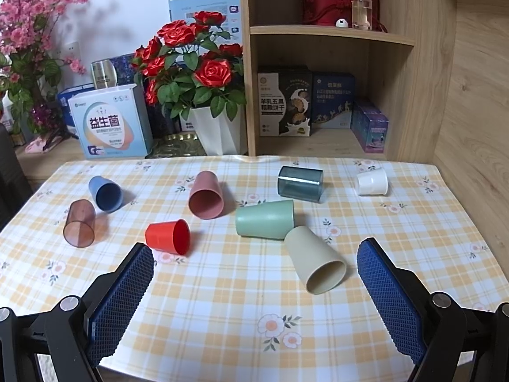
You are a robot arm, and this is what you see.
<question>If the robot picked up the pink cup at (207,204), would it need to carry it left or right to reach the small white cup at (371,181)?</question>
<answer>right</answer>
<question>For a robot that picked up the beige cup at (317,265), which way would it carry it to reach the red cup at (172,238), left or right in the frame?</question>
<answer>left</answer>
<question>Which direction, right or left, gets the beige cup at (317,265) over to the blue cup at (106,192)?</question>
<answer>left</answer>
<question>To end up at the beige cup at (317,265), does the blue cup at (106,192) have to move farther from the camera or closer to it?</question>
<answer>closer</answer>
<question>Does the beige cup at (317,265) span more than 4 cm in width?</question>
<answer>Yes</answer>
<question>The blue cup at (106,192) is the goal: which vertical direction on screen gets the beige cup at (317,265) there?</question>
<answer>up</answer>
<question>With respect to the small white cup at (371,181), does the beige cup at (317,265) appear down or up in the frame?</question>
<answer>down</answer>
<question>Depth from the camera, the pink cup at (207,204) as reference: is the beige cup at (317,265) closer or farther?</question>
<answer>closer</answer>
